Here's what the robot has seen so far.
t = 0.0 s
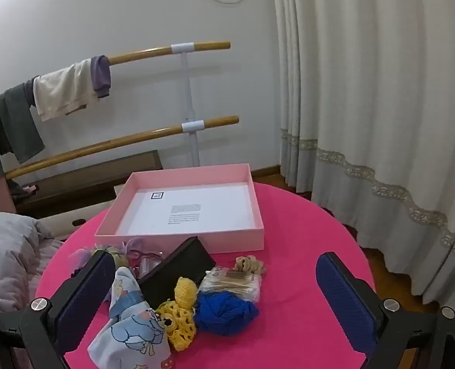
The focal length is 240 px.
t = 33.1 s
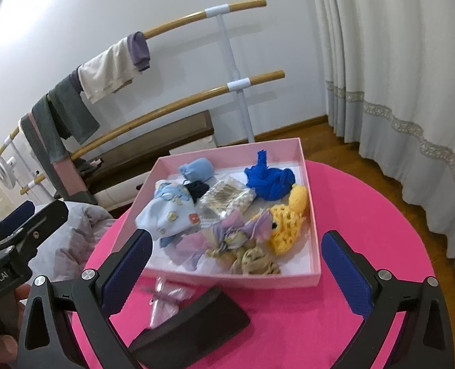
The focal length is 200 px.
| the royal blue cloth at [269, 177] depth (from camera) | 11 inches. |
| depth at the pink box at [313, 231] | 8 inches. |
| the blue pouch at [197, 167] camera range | 14 inches. |
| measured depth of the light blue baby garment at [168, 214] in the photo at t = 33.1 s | 10 inches. |
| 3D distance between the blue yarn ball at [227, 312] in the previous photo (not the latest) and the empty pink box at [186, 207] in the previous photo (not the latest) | 11 inches. |
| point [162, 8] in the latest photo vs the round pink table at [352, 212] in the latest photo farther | Point [162, 8] in the latest photo. |
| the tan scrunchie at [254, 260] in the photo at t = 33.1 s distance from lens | 8 inches. |
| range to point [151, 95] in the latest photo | 51 inches. |
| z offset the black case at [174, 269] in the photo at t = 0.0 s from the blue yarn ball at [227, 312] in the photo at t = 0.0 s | 2 inches. |
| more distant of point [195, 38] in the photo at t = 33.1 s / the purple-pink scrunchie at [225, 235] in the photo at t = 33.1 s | Point [195, 38] in the photo at t = 33.1 s. |
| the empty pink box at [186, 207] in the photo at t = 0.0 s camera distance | 20 inches. |
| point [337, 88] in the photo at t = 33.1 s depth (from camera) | 45 inches. |
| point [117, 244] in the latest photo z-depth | 11 inches. |
